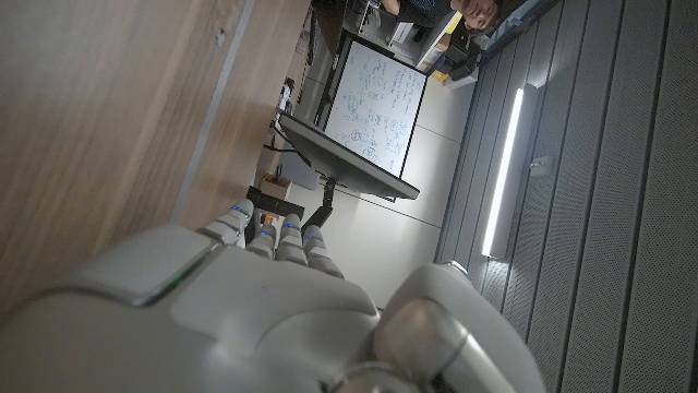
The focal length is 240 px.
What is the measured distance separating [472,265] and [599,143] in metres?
0.995

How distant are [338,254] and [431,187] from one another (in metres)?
1.055

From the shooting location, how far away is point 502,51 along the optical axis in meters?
2.152

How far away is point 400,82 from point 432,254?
57.70 inches

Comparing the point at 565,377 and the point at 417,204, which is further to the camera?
the point at 417,204

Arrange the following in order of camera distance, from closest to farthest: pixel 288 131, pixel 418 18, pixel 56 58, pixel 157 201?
pixel 56 58
pixel 157 201
pixel 288 131
pixel 418 18

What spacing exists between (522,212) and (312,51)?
1540 millimetres

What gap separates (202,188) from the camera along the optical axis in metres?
0.287

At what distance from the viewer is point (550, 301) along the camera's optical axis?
1269 millimetres

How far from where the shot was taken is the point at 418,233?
2281 mm

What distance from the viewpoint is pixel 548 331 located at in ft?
4.079

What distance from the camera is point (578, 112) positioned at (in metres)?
1.384

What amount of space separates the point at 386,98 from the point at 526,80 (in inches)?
40.72

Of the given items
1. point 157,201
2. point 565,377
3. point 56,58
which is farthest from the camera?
point 565,377

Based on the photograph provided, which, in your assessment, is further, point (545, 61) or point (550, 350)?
point (545, 61)

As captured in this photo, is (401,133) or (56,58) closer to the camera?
(56,58)

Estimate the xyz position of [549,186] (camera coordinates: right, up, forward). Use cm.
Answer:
(121.6, 8.9, 143.4)

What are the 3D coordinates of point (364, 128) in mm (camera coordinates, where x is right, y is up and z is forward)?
(169, 564, 1988)

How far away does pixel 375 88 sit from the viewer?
6.533ft

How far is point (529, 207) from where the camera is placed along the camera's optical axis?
4.983 feet

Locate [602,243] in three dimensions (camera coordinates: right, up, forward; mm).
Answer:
(1197, -178, 1120)

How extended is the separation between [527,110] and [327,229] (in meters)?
1.696

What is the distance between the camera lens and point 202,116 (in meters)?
0.238
